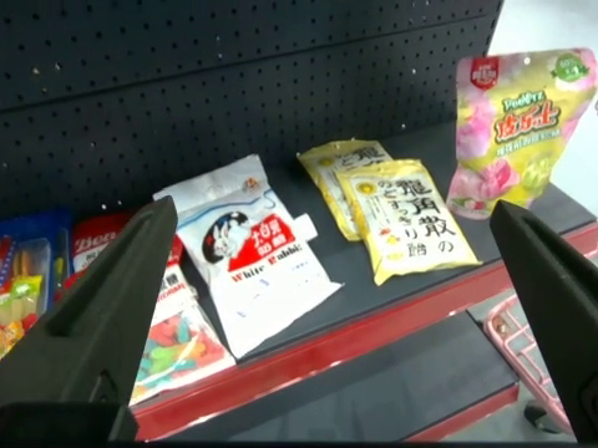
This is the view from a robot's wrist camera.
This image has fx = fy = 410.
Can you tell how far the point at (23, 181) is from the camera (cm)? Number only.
50.2
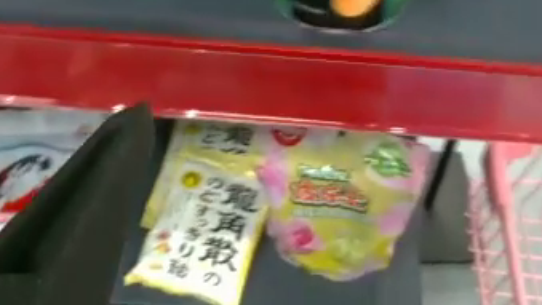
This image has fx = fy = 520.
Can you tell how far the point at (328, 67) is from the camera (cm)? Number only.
23.3
